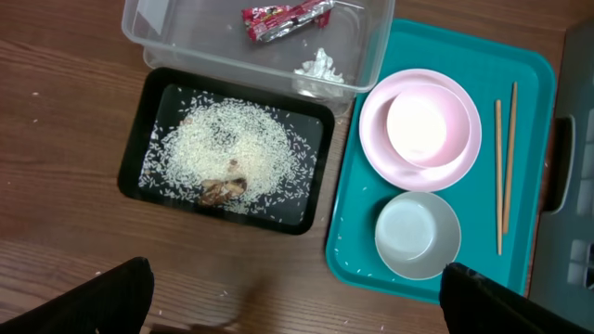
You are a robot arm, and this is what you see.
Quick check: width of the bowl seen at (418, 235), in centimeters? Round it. 11 centimeters
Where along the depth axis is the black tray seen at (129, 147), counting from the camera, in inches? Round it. 16 inches
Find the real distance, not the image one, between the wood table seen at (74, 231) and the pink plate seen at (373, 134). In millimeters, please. 457 millimeters
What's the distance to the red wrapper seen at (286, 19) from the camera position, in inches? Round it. 17 inches
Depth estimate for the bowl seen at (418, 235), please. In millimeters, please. 450 millimeters
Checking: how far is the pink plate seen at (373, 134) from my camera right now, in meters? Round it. 0.45 meters
